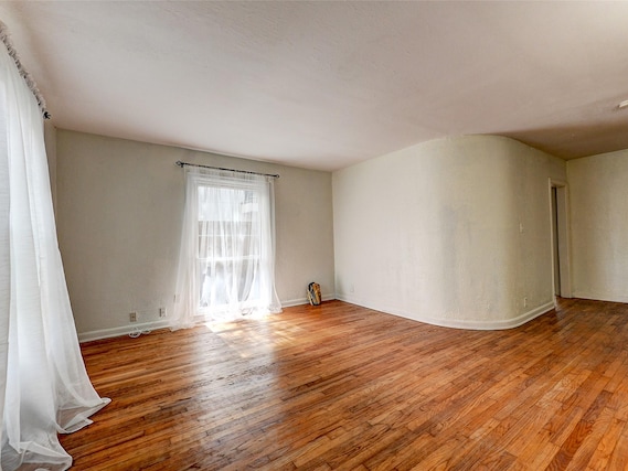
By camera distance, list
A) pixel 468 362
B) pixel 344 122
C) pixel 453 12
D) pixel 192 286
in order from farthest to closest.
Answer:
1. pixel 192 286
2. pixel 344 122
3. pixel 468 362
4. pixel 453 12

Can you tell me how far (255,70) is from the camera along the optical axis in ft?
7.07

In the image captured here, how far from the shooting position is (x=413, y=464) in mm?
1466

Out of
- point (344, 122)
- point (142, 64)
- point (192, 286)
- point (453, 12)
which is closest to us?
point (453, 12)

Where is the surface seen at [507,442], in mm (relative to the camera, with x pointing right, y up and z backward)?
(1120, -1200, -1594)

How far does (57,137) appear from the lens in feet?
11.0

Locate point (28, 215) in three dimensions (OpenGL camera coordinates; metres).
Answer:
(-1.75, 0.12, -1.79)

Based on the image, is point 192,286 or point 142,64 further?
point 192,286

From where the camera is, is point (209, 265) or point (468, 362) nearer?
point (468, 362)

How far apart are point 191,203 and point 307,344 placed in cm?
249

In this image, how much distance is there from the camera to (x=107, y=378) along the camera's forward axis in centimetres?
253

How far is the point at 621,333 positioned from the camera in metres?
3.16

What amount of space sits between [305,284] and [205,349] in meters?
2.31

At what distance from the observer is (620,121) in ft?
10.5

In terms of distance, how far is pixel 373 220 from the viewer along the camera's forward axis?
4.73 metres

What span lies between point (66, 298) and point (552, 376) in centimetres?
392

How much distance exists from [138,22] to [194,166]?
249cm

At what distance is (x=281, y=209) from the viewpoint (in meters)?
4.96

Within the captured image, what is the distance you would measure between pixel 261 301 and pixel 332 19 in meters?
3.88

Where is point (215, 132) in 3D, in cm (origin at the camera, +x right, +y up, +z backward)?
(-118, 125, -346)

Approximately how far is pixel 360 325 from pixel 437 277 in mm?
1249

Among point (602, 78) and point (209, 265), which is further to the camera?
point (209, 265)

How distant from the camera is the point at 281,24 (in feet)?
5.57
